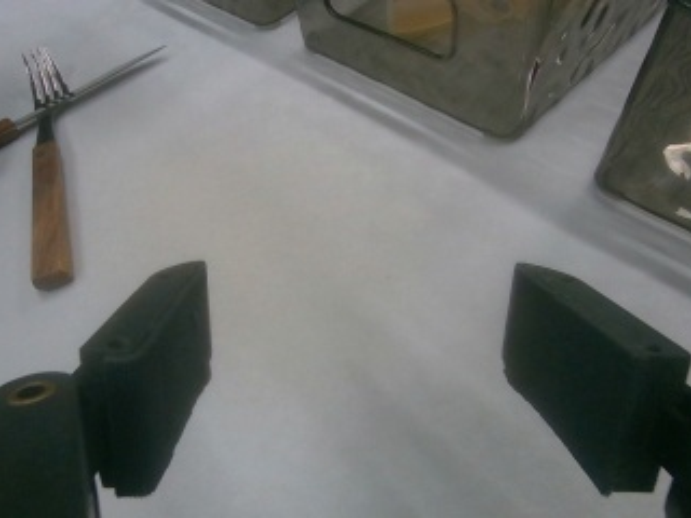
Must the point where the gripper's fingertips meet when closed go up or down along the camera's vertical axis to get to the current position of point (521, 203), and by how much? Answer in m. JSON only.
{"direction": "up", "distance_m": 0.030}

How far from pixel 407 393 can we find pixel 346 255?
0.206 ft

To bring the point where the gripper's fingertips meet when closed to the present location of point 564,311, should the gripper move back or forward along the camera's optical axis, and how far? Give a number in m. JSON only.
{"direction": "back", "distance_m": 0.031}

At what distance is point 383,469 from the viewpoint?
0.491 feet

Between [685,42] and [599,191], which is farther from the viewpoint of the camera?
[599,191]

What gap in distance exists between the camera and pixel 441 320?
176 millimetres

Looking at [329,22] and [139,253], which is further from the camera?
[329,22]

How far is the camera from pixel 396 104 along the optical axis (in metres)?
0.25

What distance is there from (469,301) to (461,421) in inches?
1.79

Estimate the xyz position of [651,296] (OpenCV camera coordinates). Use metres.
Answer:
(0.108, 0.013, 0.172)

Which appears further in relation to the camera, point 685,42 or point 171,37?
point 171,37

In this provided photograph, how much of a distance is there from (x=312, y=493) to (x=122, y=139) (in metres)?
0.22

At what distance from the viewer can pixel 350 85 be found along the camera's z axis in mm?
263

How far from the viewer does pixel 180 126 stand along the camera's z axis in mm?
262

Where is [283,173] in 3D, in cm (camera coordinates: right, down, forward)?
(-3.0, -4.2, 22.9)

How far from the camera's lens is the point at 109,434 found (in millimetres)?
64

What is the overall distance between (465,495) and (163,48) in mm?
317

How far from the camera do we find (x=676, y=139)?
162 millimetres

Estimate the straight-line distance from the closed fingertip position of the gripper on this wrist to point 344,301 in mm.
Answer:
74

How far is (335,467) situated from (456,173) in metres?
0.14

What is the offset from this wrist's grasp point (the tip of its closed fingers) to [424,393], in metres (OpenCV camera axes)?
(0.025, 0.039, 0.049)

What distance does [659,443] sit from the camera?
71mm

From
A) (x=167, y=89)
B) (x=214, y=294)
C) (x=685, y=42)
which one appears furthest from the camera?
(x=167, y=89)

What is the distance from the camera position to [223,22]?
32.1 cm

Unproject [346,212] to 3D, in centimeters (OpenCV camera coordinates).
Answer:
(0.0, -2.1, 21.1)

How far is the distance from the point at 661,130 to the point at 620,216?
0.04 m

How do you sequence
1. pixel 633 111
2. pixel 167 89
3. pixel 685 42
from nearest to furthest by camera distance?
1. pixel 685 42
2. pixel 633 111
3. pixel 167 89
